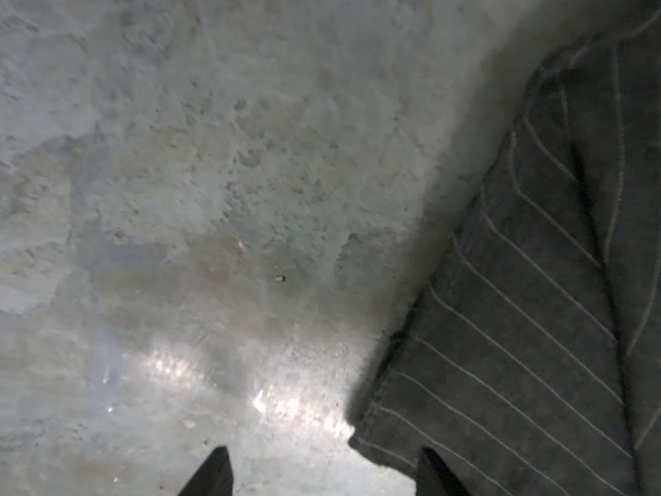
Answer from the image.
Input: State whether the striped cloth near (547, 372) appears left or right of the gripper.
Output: right
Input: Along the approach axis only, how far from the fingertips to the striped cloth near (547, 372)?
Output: 2.4 cm
